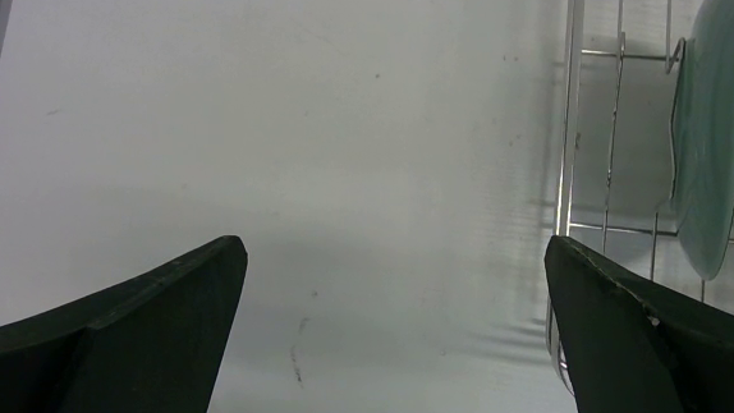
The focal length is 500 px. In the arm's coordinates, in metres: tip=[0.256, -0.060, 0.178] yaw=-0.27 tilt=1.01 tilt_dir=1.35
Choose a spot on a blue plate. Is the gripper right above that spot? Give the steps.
Blue plate: pixel (716, 64)
Going straight down, the gripper lands at: (423, 252)
Error right in the picture ≈ 0.121 m
Error up in the picture ≈ 0.070 m
Picture right, in the arm's axes = (cos(yaw), sin(yaw)) = (cos(-0.27), sin(-0.27)) = (0.964, -0.267)
Picture up, in the arm's axes = (-sin(yaw), cos(yaw)) = (0.267, 0.964)
Move = error right * picture right + error up * picture up = 0.121 * (0.964, -0.267) + 0.070 * (0.267, 0.964) = (0.135, 0.035) m
New position = tip + move = (0.256, -0.060) + (0.135, 0.035) = (0.391, -0.025) m
Length of the move = sqrt(0.135^2 + 0.035^2) = 0.139 m
Lined up (within 0.02 m)? 0.139 >= 0.02, so no
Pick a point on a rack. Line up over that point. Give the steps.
Rack: pixel (622, 56)
Going straight down, the gripper lands at: (423, 252)
Error right in the picture ≈ 0.132 m
Error up in the picture ≈ 0.127 m
Picture right, in the arm's axes = (cos(yaw), sin(yaw)) = (cos(-0.27), sin(-0.27)) = (0.964, -0.267)
Picture up, in the arm's axes = (-sin(yaw), cos(yaw)) = (0.267, 0.964)
Move = error right * picture right + error up * picture up = 0.132 * (0.964, -0.267) + 0.127 * (0.267, 0.964) = (0.161, 0.087) m
New position = tip + move = (0.256, -0.060) + (0.161, 0.087) = (0.417, 0.027) m
Length of the move = sqrt(0.161^2 + 0.087^2) = 0.183 m
Already lined up (within 0.02 m)? 0.183 >= 0.02, so no
